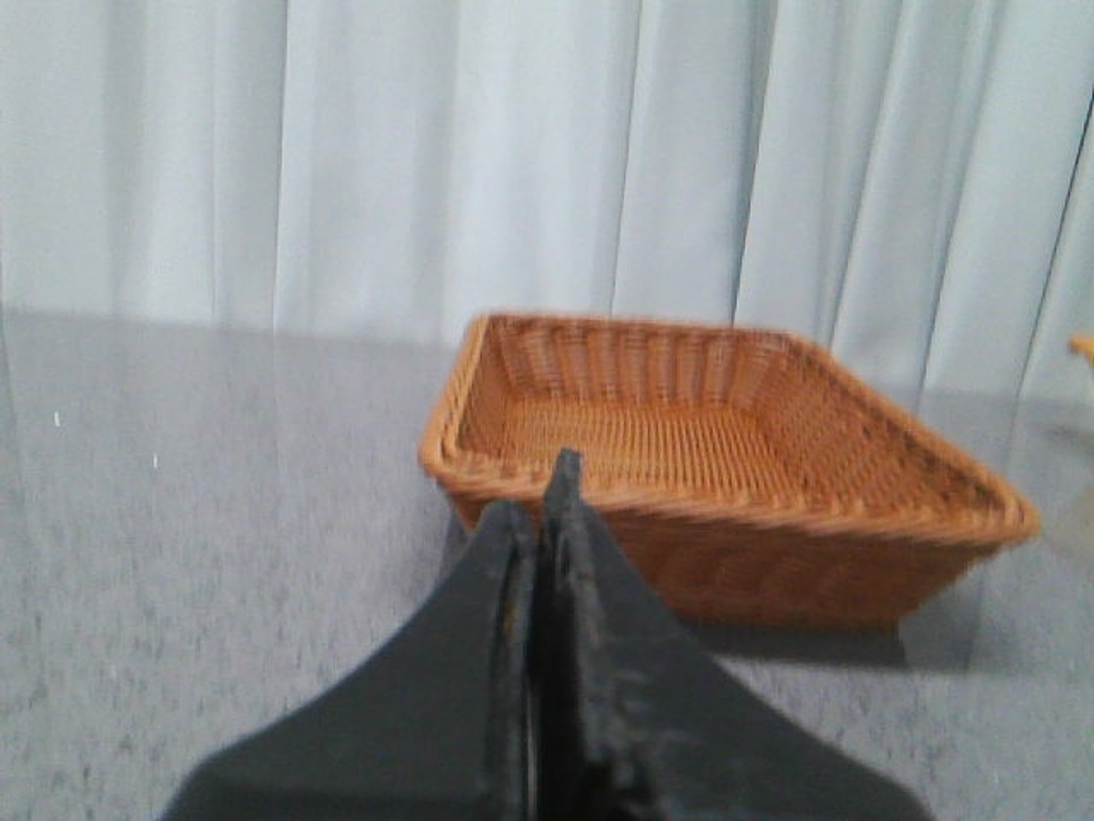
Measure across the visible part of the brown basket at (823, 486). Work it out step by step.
Actual span ≈ 27.3 cm
Edges: (458, 359), (964, 568)
Span in pixels = √((964 - 458)² + (568 - 359)²) = 547 px
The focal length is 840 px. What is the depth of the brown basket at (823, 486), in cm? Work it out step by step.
Depth = focal length × actual span / span in pixels = 840 × 27.3 / 547 = 41.9 cm
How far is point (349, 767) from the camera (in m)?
0.06
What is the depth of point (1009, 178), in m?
0.76
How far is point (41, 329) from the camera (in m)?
0.74
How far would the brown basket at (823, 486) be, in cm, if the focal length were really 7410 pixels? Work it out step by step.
Depth = focal length × actual span / span in pixels = 7410 × 27.3 / 547 = 369.8 cm
